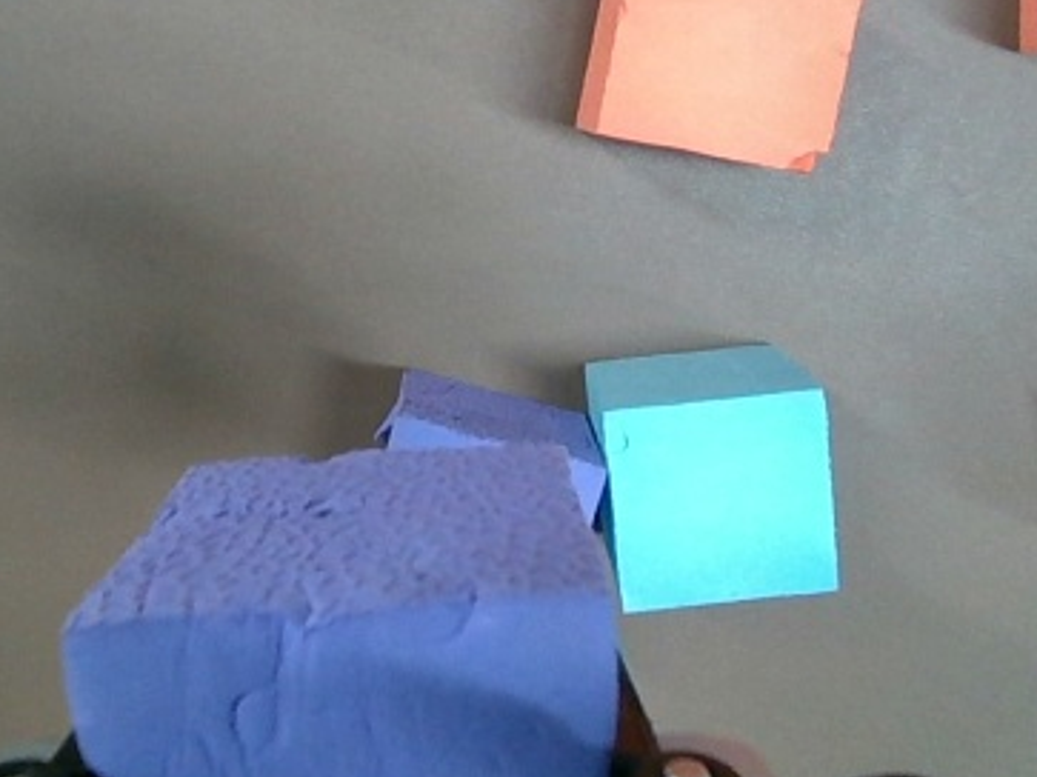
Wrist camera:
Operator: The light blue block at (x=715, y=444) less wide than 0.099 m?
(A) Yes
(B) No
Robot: A
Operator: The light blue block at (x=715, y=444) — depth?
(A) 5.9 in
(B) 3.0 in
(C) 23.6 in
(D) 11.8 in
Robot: D
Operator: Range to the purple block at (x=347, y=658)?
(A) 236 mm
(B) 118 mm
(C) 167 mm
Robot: B
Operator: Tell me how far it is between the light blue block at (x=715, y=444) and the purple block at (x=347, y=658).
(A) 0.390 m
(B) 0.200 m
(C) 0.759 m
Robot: B
